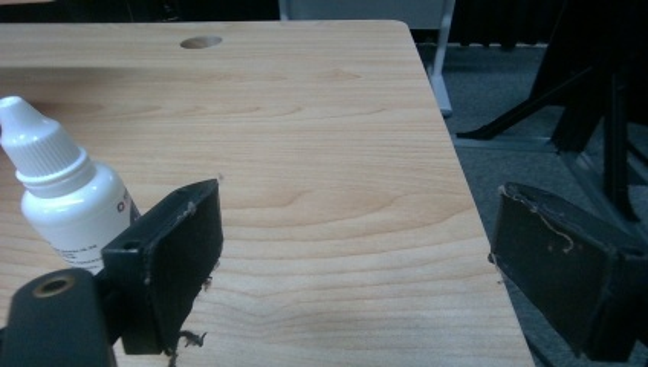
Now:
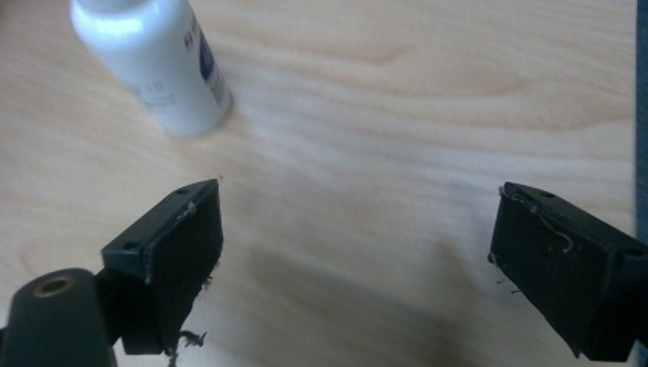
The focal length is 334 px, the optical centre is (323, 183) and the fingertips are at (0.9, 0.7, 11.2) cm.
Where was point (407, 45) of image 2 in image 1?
[303, 190]
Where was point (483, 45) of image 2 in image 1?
[359, 180]
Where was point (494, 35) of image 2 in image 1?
[365, 173]
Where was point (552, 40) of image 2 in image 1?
[405, 169]
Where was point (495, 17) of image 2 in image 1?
[364, 162]
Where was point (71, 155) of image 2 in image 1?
out of view
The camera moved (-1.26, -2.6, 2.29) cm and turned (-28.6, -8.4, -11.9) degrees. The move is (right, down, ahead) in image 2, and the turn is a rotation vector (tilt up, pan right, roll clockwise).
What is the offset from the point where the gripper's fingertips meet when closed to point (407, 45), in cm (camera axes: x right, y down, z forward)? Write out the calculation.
Match in image 1: (303, 190)
Lens distortion: small
Without the rotation = (303, 190) rotated by (28.6, 8.4, 11.9) degrees = (371, 11)
Disparity in x = 371 - 407 = -36 px
Pixels from centre = 371 - 323 = 48 px
Depth = (focal length * move right - pixels from centre * move ahead) / disparity = (334 * (-1.26) - 48 * 2.29) / (-36) = (-420.84 - 109.92) / (-36) = -530.76 / (-36) = 14.7 cm
Right of the camera = (x - centre x) * depth / focal length = (407 - 323) * 14.7 / 334 = 3.7 cm
Down from the camera = (y - centre y) * depth / focal length = (45 - 183) * 14.7 / 334 = -6.1 cm
Offset = (right, down, depth) - fingertips = (3.7, -6.1, 14.7) - (0.9, 0.7, 11.2) = (2.8, -6.8, 3.5) cm
If I closed now, would that point be between the fingertips? no
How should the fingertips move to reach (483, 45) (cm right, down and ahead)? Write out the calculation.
Match in image 1: (359, 180)
Lens distortion: small
Without the rotation = (359, 180) rotated by (28.6, 8.4, 11.9) degrees = (438, 10)
Disparity in x = 438 - 483 = -45 px
Pixels from centre = 438 - 323 = 115 px
Depth = (focal length * move right - pixels from centre * move ahead) / disparity = (334 * (-1.26) - 115 * 2.29) / (-45) = (-420.84 - 263.35) / (-45) = -684.19 / (-45) = 15.2 cm
Right of the camera: about 7.4 cm
Down from the camera: about -6.4 cm
Offset = (right, down, depth) - fingertips = (7.4, -6.4, 15.2) - (0.9, 0.7, 11.2) = (6.5, -7.1, 4.0) cm
If I closed now, would that point be between the fingertips? no
